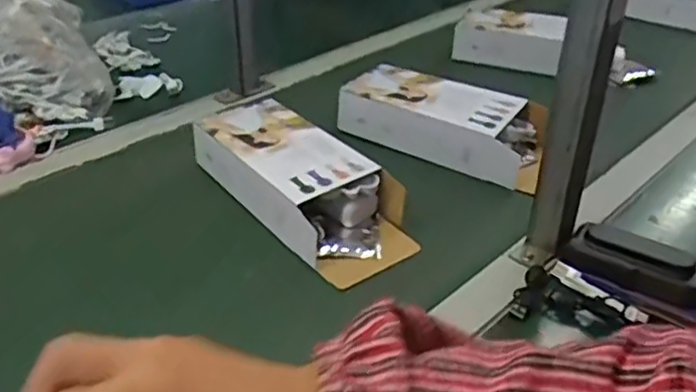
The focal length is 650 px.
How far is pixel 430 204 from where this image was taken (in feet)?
2.319

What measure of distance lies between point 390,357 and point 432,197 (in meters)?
0.429

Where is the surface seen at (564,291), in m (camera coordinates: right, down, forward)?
(0.172, 0.076, 0.515)

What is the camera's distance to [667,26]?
1040 millimetres

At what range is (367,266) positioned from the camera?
554 millimetres

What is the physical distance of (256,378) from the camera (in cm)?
29.9

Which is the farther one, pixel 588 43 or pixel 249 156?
pixel 249 156

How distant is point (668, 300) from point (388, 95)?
36.7 cm

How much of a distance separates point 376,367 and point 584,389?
3.69 inches

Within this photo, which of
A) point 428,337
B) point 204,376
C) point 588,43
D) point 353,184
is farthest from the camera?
point 353,184

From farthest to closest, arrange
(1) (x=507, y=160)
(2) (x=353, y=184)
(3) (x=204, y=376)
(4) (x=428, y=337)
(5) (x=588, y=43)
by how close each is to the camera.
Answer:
(1) (x=507, y=160) > (2) (x=353, y=184) > (5) (x=588, y=43) > (4) (x=428, y=337) > (3) (x=204, y=376)

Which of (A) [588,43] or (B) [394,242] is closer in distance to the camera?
(A) [588,43]

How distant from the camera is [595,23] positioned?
487 millimetres

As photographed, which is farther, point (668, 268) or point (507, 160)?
point (507, 160)

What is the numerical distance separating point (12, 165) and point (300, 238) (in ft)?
1.082

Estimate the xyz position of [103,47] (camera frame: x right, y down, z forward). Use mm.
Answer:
(-350, -213, 929)

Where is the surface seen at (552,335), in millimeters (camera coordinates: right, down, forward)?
(165, 113, 523)

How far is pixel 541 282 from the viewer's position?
0.541m

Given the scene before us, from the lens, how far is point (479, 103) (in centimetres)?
71.2

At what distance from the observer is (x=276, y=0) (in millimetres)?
1635

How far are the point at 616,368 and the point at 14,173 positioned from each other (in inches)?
23.23

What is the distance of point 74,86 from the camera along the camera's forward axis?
763 millimetres

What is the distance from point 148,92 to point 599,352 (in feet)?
2.216
